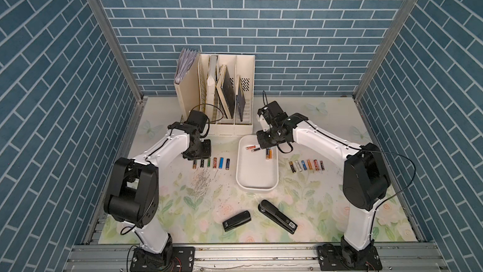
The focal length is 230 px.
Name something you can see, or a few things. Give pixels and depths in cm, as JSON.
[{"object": "dark small notebook", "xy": [241, 102], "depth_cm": 119.8}, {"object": "purple paper stack folder", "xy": [188, 56], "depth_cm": 96.7}, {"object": "large black stapler", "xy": [264, 207], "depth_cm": 81.0}, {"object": "aluminium front rail", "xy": [80, 260], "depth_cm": 75.9}, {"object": "black framed tablet board", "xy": [225, 92], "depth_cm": 99.3}, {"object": "small black stapler", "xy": [244, 217], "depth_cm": 80.0}]
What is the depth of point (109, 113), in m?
0.995
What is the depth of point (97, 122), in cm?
91.0
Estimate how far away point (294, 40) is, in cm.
100.7
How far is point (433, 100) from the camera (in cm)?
78.0
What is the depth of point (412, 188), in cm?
89.2
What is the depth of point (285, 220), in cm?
79.4
